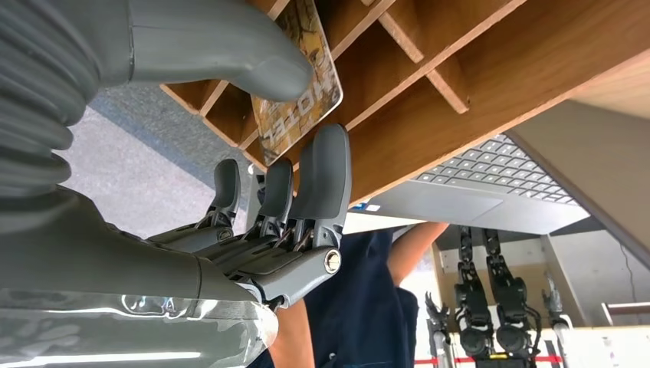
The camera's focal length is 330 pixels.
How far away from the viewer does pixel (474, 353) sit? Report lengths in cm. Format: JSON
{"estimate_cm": 156.4}

